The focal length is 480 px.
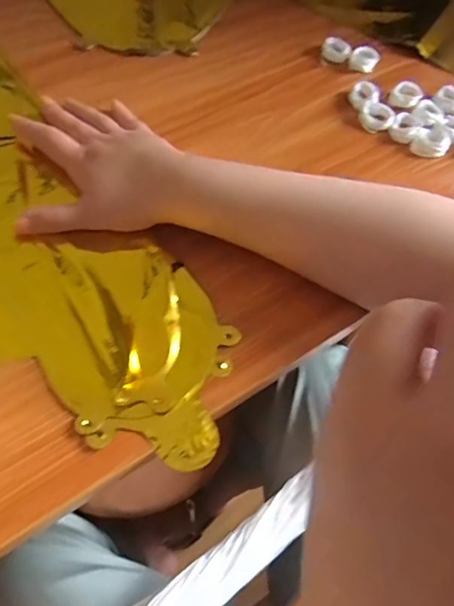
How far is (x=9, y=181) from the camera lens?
1.292 feet

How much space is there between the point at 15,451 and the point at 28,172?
8.96 inches

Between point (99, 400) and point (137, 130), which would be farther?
point (137, 130)

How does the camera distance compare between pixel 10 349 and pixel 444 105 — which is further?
pixel 444 105

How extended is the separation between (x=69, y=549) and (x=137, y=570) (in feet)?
0.240

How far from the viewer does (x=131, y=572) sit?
49.6cm

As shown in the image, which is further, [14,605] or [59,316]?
[14,605]

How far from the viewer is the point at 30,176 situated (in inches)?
15.83

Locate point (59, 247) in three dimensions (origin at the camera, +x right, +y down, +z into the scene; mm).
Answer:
(-127, -42, 365)

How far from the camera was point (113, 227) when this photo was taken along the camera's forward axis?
36.2 cm

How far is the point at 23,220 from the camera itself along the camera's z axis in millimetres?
367

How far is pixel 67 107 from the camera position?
42.7cm

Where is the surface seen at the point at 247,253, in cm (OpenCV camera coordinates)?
(1.6, -3.7, 36.3)

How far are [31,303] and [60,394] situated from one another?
75mm

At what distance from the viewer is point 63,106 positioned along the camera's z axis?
43.1 centimetres

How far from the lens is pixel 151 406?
0.314 metres

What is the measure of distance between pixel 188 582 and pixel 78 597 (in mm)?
107

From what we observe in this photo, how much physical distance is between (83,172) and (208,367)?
18.1 centimetres

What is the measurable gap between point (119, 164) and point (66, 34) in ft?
0.710

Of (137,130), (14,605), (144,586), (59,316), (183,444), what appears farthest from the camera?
(144,586)

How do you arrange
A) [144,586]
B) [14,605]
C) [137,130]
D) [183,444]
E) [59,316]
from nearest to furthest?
[183,444] → [59,316] → [137,130] → [14,605] → [144,586]

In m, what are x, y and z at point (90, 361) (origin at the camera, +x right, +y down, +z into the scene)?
(-0.092, 0.039, 0.324)

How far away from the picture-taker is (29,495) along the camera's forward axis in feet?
0.957
